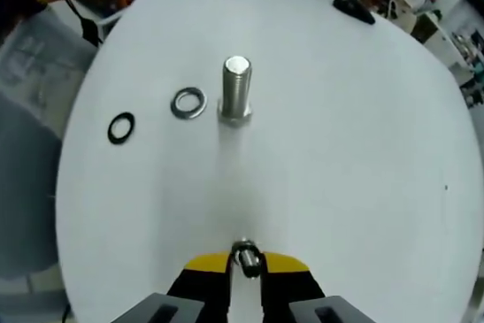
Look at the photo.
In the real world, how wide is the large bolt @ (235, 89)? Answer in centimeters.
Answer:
It's about 1.8 cm across.
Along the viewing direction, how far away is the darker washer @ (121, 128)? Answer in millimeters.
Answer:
It's about 156 mm away.
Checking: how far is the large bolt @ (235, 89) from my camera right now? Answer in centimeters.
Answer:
11.6 cm from the camera.
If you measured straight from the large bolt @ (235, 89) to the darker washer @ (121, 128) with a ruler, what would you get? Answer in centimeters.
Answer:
About 12.1 cm apart.
